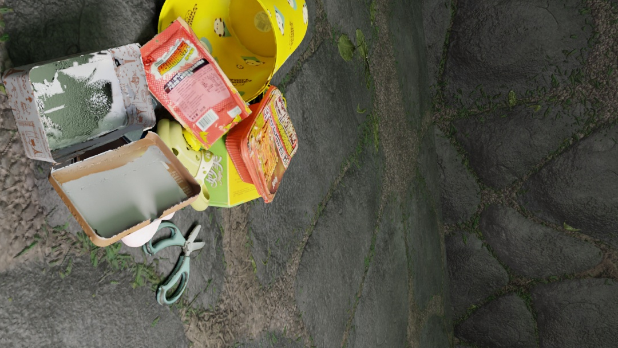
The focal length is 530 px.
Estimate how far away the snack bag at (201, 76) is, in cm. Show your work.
Endpoints: (153, 37), (226, 133)
Real size ≈ 20.5 cm
Apparent size = √((226 - 153)² + (133 - 37)²) = 121 px
Depth = focal length × real size / apparent size = 530 × 20.5 / 121 = 89.8 cm
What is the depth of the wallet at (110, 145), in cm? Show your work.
Endpoints: (71, 160), (141, 131)
Real size ≈ 11.9 cm
Apparent size = √((141 - 71)² + (160 - 131)²) = 76 px
Depth = focal length × real size / apparent size = 530 × 11.9 / 76 = 83.0 cm
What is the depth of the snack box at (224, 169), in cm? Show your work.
Endpoints: (217, 140), (253, 200)
Real size ≈ 14.4 cm
Apparent size = √((253 - 217)² + (200 - 140)²) = 70 px
Depth = focal length × real size / apparent size = 530 × 14.4 / 70 = 109.0 cm
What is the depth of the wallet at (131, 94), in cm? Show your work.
Endpoints: (124, 51), (106, 143)
Real size ≈ 15.0 cm
Apparent size = √((124 - 106)² + (143 - 51)²) = 94 px
Depth = focal length × real size / apparent size = 530 × 15.0 / 94 = 84.6 cm
